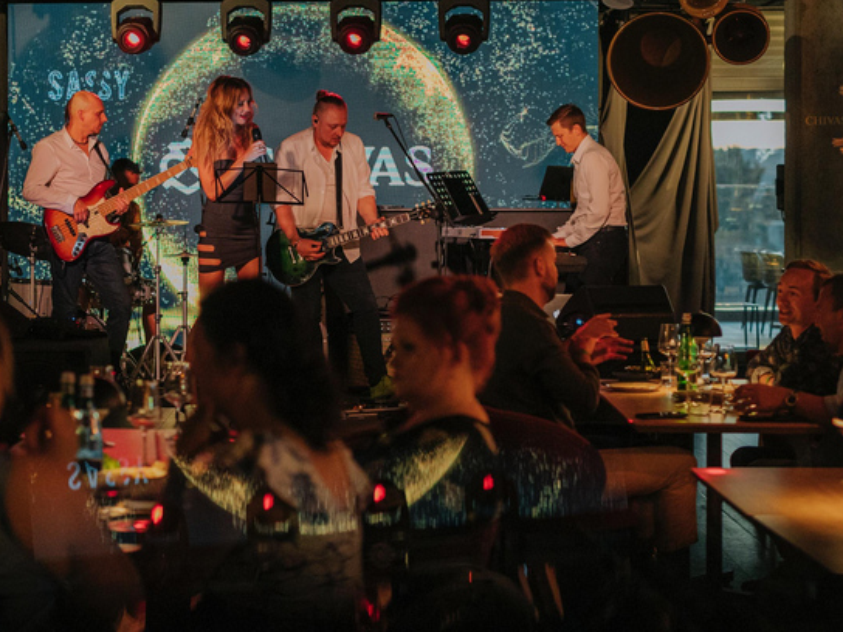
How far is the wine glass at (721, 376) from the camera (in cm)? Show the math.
Opposite edges: (730, 347), (720, 409)
Physical span across the line of sight ≈ 23.9 cm
Span in pixels = √((730 − 720)² + (409 − 347)²) = 63 px
Focal length ≈ 1030 px
Distance from the camera = focal length × physical span / span in pixels = 1030 × 23.9 / 63 = 390.7 cm
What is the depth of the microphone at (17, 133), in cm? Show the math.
Opposite edges: (6, 116), (26, 151)
Physical span across the line of sight ≈ 38.9 cm
Span in pixels = √((26 − 6)² + (151 − 116)²) = 40 px
Distance from the camera = focal length × physical span / span in pixels = 1030 × 38.9 / 40 = 1001.7 cm
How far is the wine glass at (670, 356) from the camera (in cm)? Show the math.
Opposite edges: (668, 322), (668, 388)
Physical span across the line of sight ≈ 27.6 cm
Span in pixels = 388 − 322 = 66 px
Distance from the camera = focal length × physical span / span in pixels = 1030 × 27.6 / 66 = 430.7 cm
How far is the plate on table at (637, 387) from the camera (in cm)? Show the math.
Opposite edges: (605, 387), (662, 387)
Physical span across the line of sight ≈ 23.5 cm
Span in pixels = 662 − 605 = 57 px
Distance from the camera = focal length × physical span / span in pixels = 1030 × 23.5 / 57 = 424.6 cm
